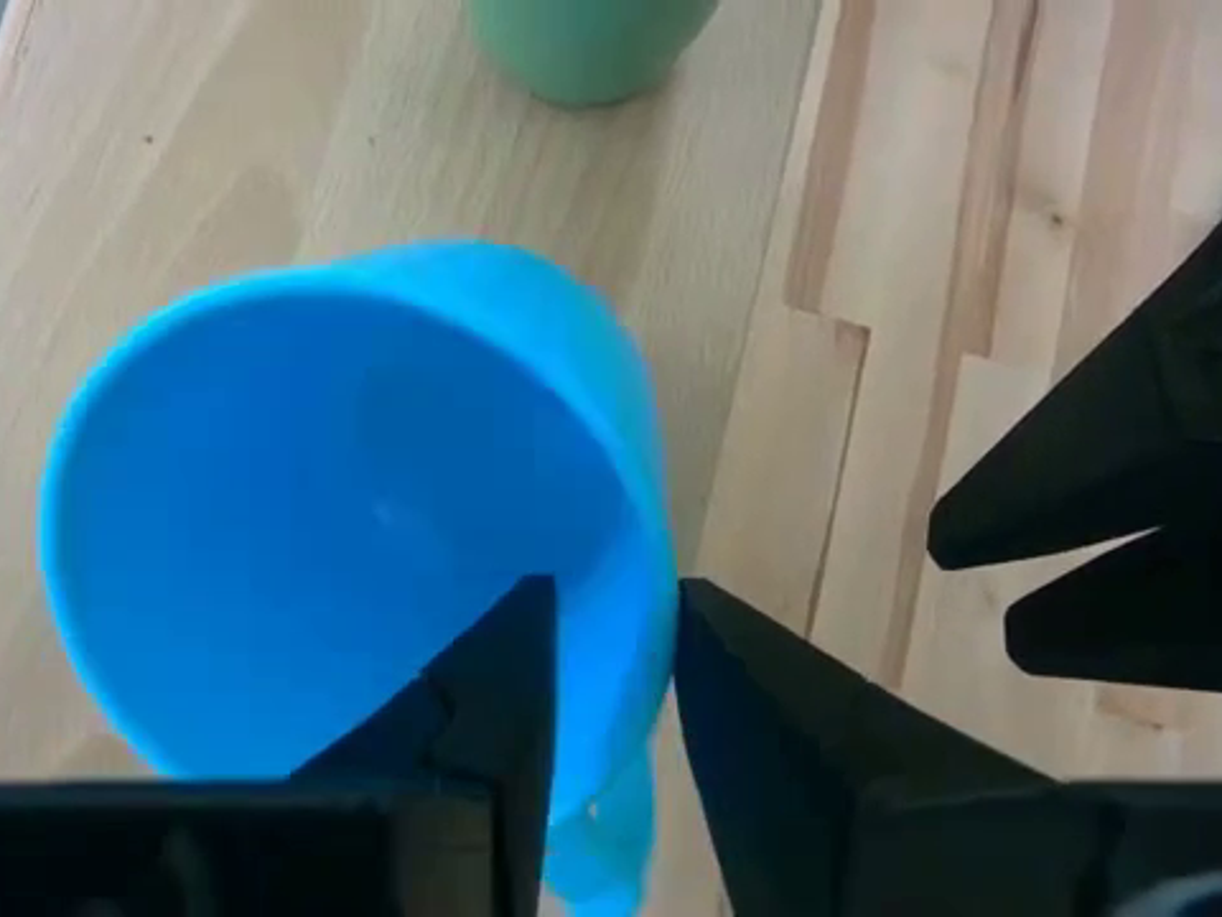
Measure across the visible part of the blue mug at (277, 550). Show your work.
True size ≈ 7.4 cm
Opposite edges: (38, 524), (673, 595)
Size in the image = √((673 − 38)² + (595 − 524)²) = 639 px
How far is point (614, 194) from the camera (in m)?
0.213
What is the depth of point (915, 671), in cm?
35.6
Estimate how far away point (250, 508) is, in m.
0.129
